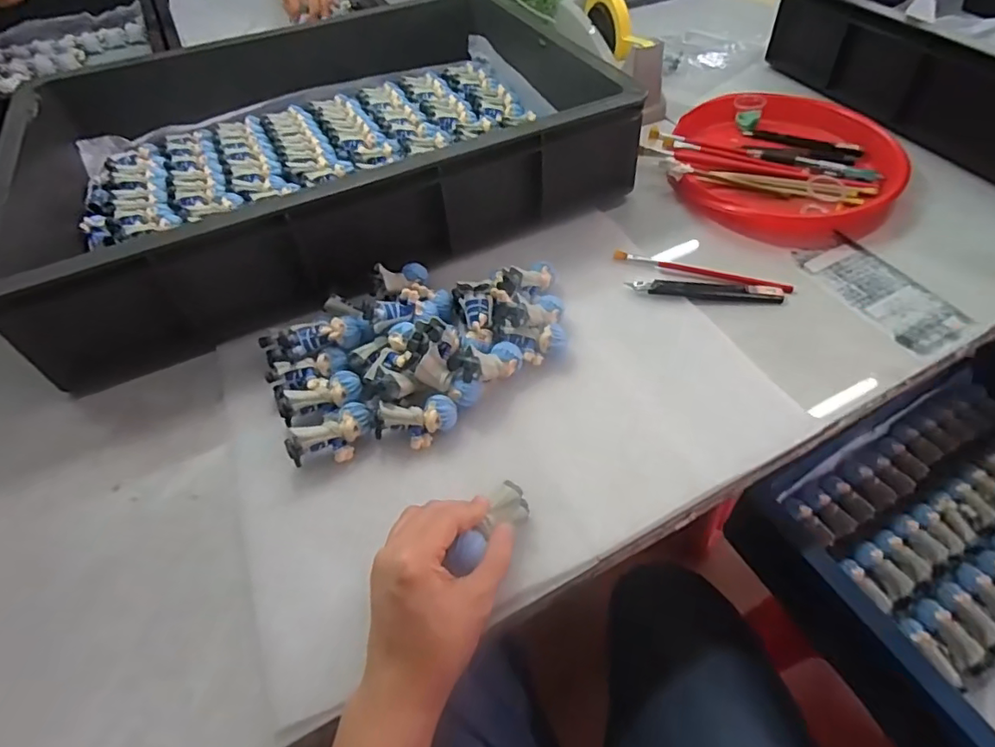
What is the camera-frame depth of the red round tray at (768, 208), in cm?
65.1
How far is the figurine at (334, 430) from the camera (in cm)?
41.5
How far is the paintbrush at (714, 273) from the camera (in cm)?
54.6
